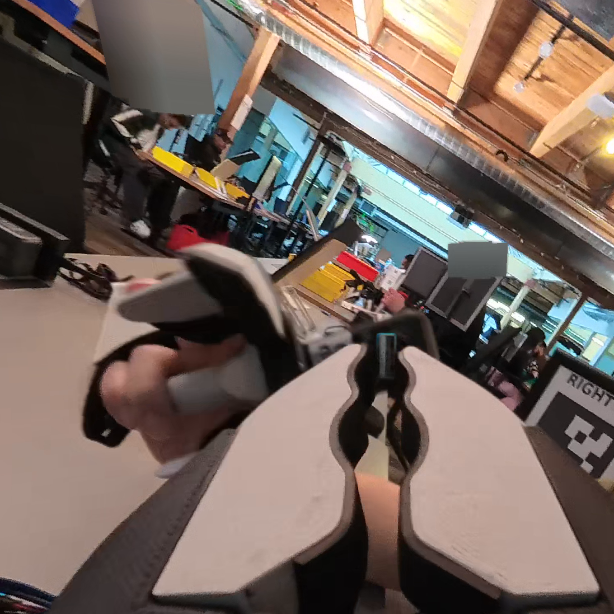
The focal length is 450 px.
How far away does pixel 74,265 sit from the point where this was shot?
Roughly 30.4 in.
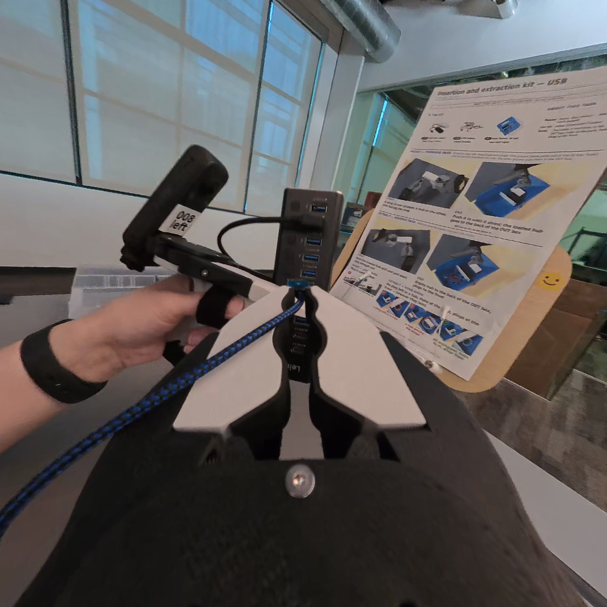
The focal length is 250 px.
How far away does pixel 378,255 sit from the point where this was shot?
Roughly 19.1 in.
